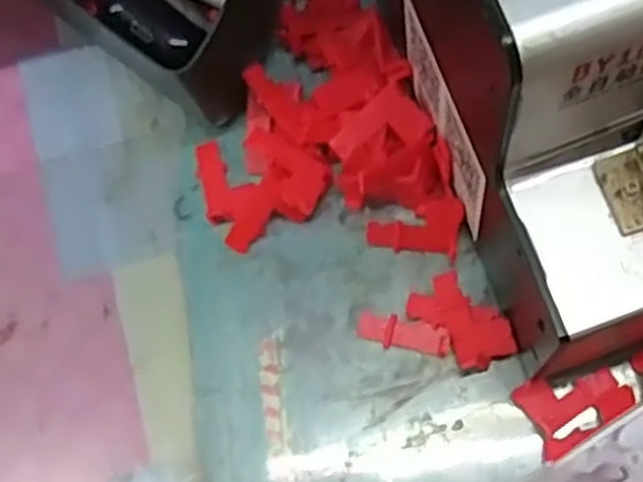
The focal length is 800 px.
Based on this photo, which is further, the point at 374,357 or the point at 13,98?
the point at 13,98

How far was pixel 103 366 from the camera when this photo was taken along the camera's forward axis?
0.33 meters

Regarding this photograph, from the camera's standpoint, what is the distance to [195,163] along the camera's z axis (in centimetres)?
35.2

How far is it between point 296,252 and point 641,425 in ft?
0.56

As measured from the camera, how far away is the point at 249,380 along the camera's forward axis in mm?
319

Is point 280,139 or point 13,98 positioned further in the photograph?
point 13,98

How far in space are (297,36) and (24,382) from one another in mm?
181

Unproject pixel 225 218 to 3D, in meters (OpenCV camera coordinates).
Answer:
(-0.037, -0.008, 0.333)

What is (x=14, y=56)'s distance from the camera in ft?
1.25

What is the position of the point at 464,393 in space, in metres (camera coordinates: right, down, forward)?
(0.057, 0.060, 0.308)

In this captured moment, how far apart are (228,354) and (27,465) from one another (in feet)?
0.29

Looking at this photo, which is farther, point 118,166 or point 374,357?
point 118,166

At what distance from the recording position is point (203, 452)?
0.31 metres

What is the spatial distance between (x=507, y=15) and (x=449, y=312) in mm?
140

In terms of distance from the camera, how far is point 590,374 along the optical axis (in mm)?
301

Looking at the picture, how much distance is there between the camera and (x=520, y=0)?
0.630ft

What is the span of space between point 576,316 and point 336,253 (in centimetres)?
10.0

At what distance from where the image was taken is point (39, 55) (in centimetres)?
37.8

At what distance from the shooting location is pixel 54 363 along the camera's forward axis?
1.092 feet

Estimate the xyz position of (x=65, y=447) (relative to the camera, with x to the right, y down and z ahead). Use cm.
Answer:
(-10.0, 8.3, 32.1)

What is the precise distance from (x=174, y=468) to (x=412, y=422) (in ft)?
0.31
